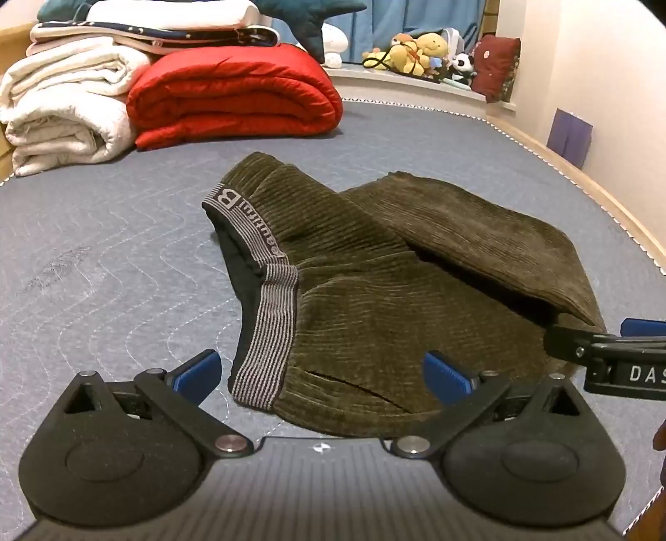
1. Which is closest to the camera between the bed @ column 104, row 258 and the grey striped waistband @ column 267, row 308?
1) the bed
2) the grey striped waistband
2)
2. How far back from the lens is the olive-green corduroy pants @ column 375, row 291?
1) 0.192 m
2) 0.350 m
3) 0.105 m
2)
3. Does the point at column 308, row 410 fall at a range of less than 0.3 m from the camera?
1) Yes
2) No
1)
4. Which one is more distant from the lens: the point at column 173, row 182 or the point at column 442, row 227?
1) the point at column 442, row 227
2) the point at column 173, row 182
2)
